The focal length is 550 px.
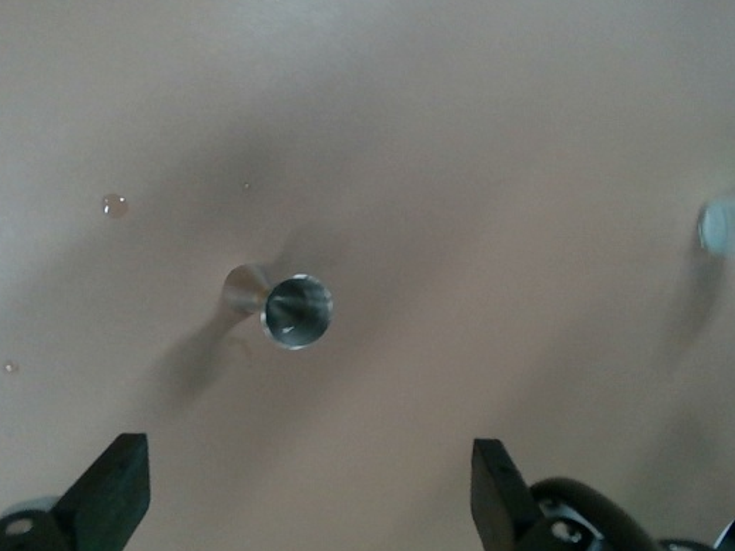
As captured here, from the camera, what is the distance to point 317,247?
486mm

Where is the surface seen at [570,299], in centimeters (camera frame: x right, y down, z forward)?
(23.4, 2.7, 64.6)

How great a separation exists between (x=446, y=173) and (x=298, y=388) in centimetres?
25.2

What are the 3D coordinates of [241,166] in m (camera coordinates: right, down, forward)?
(-0.104, -0.090, 0.445)

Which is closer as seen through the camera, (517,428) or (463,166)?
(463,166)

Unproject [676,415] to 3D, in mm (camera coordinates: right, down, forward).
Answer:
(421, 191, 768)

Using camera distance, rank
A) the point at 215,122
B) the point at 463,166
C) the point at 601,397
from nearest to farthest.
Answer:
the point at 215,122 → the point at 463,166 → the point at 601,397

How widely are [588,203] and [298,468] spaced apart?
0.437m

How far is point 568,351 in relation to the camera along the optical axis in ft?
2.144

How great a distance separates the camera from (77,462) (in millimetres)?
409

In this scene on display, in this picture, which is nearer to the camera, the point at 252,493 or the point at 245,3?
the point at 245,3

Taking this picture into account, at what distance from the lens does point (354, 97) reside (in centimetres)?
48.7

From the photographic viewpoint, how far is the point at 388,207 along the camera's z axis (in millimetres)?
517

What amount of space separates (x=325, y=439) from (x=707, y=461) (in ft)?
2.040

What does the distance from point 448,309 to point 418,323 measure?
0.038m

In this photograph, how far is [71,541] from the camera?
110 millimetres

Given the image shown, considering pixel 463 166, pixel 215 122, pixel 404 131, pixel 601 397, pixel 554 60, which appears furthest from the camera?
pixel 601 397

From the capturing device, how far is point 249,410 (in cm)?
47.1

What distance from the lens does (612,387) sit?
27.49 inches

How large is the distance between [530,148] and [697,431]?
1.650 feet

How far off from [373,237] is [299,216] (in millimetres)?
76

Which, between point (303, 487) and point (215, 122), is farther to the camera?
point (303, 487)

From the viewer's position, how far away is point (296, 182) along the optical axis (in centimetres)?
47.0
